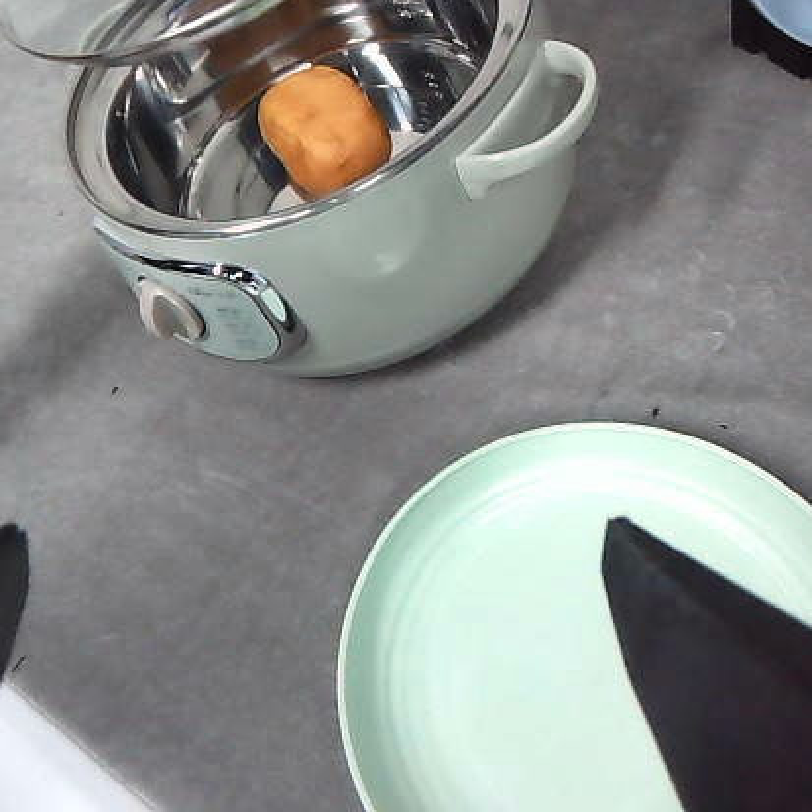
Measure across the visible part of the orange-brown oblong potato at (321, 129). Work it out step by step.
Real span ≈ 5.4 cm
Edge pixels: (278, 157), (366, 101)
Span in the image = √((366 − 278)² + (157 − 101)²) = 104 px
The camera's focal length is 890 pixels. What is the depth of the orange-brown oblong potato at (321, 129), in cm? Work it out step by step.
Depth = focal length × real span ÷ span in the image = 890 × 5.4 ÷ 104 = 46.2 cm
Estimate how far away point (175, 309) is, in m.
0.414
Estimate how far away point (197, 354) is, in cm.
52.0
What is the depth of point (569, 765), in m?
0.331
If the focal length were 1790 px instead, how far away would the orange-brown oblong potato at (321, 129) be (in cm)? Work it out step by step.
Depth = focal length × real span ÷ span in the image = 1790 × 5.4 ÷ 104 = 92.9 cm
